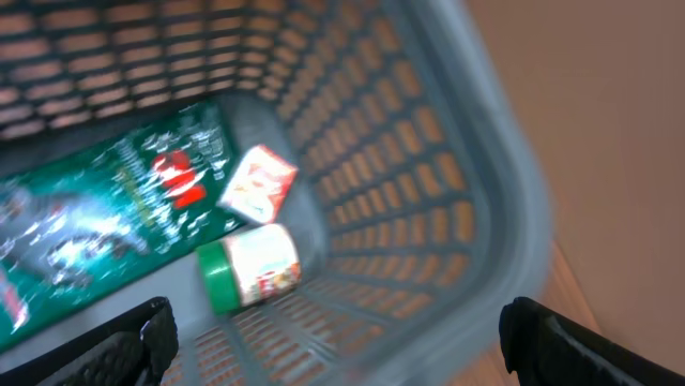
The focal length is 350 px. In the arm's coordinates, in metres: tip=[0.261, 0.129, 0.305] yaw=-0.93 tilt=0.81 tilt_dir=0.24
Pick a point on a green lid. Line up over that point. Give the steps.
Green lid: at (215, 266)
Spot straight below the gripper: (240, 297)
Offset right in the picture ≈ -0.024 m
Offset up in the picture ≈ 0.026 m
Picture right, in the arm's axes = (cos(yaw), sin(yaw)) = (cos(-0.93), sin(-0.93)) = (0.598, -0.802)
Picture up, in the arm's axes = (-sin(yaw), cos(yaw)) = (0.802, 0.598)
Move = offset right × picture right + offset up × picture up = -0.024 × (0.598, -0.802) + 0.026 × (0.802, 0.598) = (0.006, 0.035) m
Target = tip + move = (0.261, 0.129) + (0.006, 0.035) = (0.267, 0.164) m
Distance to move = √(0.006² + 0.035²) = 0.036 m
Lined up to begin with (within 0.02 m)? 0.036 ≥ 0.02, so no
